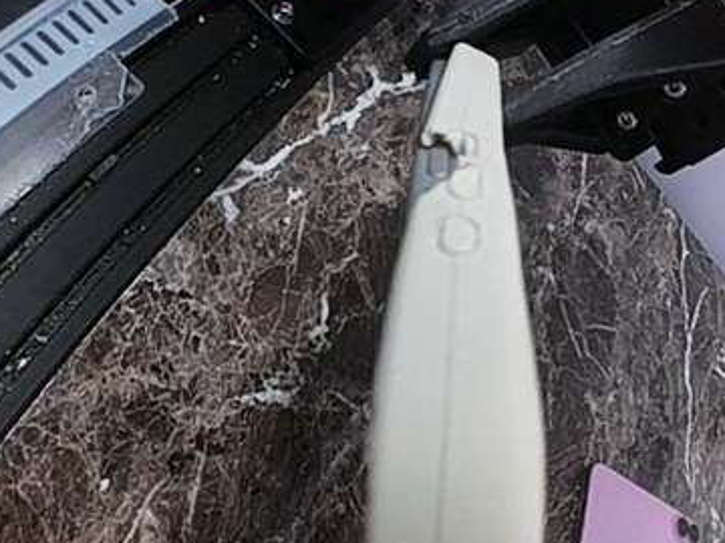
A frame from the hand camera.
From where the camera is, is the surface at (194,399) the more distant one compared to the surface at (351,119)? nope
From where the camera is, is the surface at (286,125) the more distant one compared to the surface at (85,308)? yep
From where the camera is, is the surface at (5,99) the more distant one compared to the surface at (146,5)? nope
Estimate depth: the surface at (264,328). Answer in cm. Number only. 32.2
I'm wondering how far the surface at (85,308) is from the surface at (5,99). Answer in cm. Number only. 10.2
